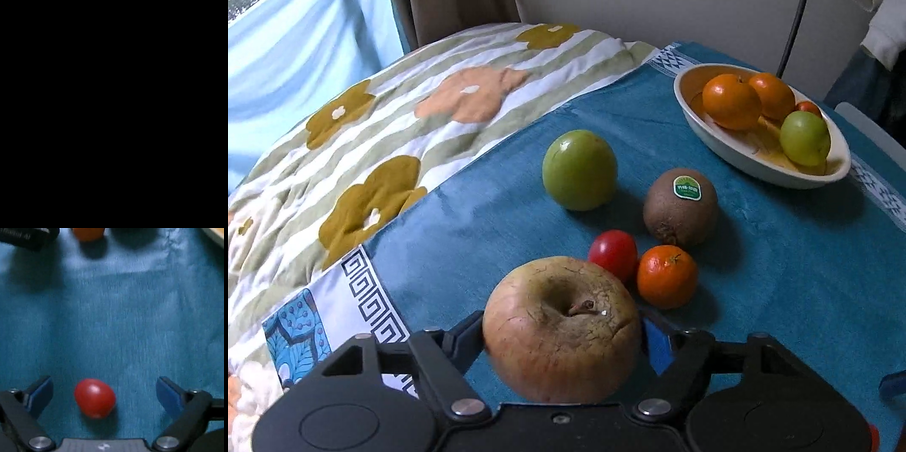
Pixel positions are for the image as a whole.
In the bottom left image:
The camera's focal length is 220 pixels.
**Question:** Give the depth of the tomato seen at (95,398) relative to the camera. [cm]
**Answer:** 16.6 cm

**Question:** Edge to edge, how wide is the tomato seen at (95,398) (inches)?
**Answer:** 1.4 in

